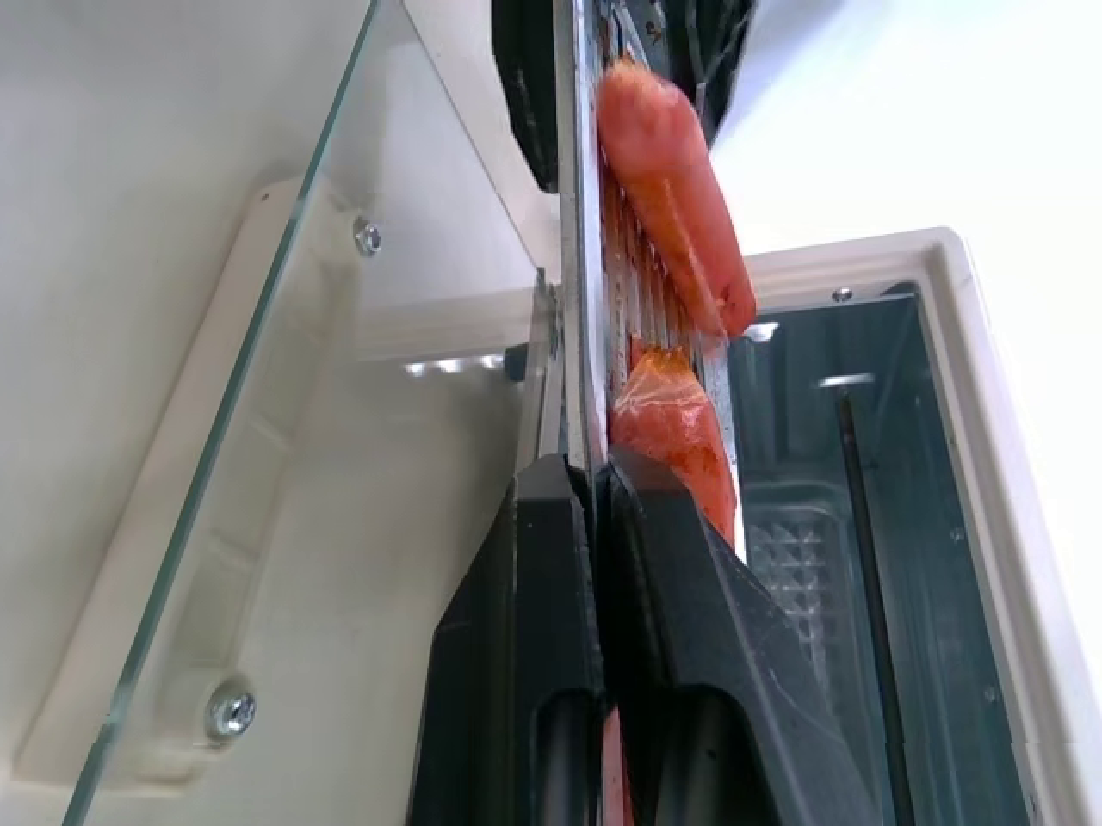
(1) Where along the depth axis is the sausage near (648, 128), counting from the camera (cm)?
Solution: 11.7 cm or so.
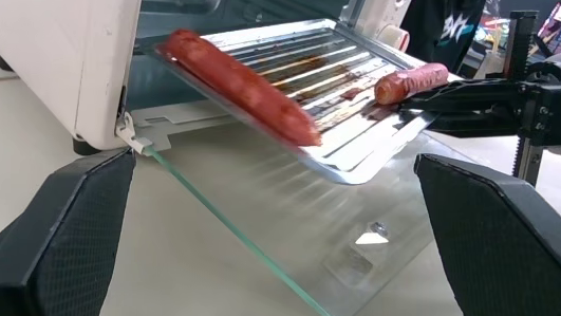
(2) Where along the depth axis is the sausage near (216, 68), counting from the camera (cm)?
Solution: 22.1 cm or so.
